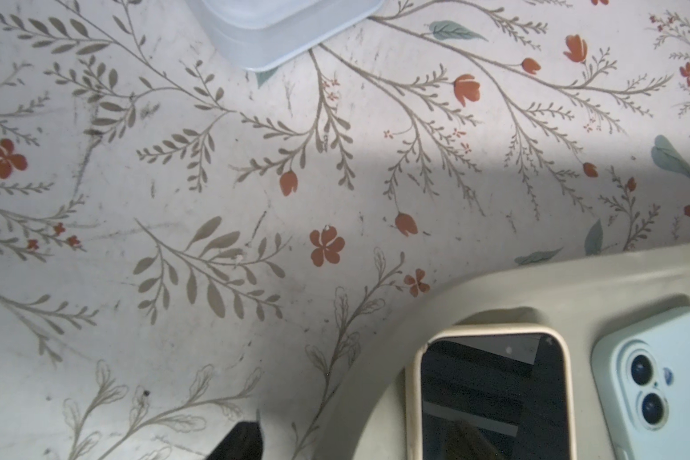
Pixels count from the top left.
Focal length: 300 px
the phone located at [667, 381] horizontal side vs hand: right
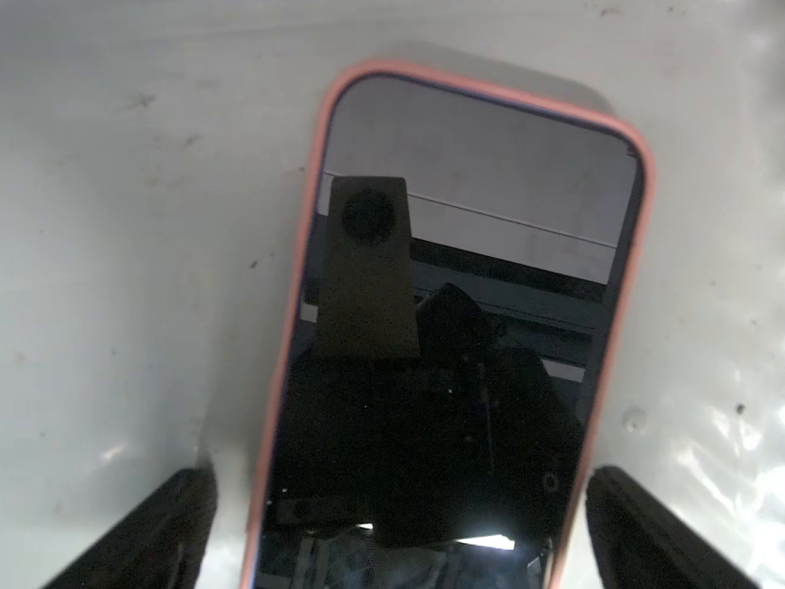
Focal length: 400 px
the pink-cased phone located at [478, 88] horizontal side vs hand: right
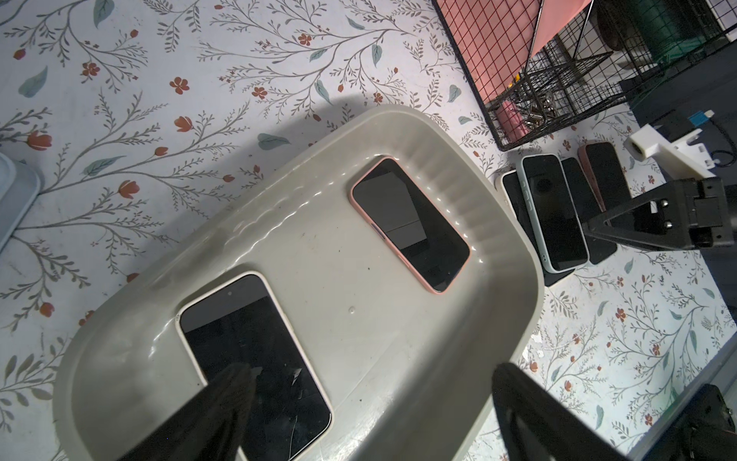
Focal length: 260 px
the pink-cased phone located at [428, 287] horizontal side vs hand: right
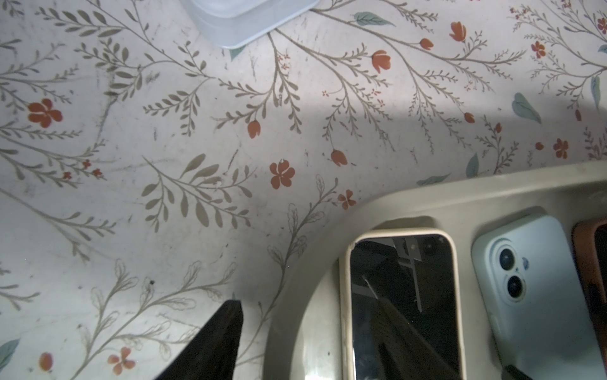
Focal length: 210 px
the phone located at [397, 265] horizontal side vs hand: right
